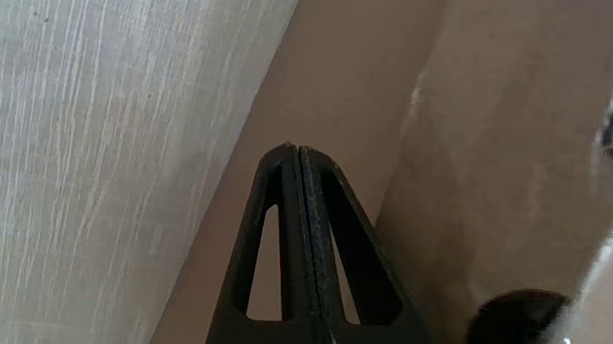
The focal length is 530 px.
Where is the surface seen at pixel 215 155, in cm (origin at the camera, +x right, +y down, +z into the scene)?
(-3.6, -0.6, 20.6)

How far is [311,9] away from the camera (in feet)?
0.600

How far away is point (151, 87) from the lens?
0.182 m

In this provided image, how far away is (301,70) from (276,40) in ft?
0.076

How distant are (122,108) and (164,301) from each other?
0.094 metres

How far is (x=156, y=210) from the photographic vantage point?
0.207 metres

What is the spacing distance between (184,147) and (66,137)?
0.043 metres

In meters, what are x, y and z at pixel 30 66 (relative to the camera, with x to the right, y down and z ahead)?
(-0.090, -0.035, 0.164)

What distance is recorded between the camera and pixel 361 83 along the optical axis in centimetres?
14.4

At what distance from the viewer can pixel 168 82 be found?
0.603ft

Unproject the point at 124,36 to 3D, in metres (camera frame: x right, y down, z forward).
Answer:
(-0.061, -0.045, 0.170)

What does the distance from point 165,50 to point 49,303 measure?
118mm

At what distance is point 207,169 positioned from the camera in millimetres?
207

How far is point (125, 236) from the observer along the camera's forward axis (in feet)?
0.680

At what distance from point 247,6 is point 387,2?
0.058 m

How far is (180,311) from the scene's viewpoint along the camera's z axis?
0.711 feet

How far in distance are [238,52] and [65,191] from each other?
0.270ft

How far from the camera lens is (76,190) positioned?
0.624ft
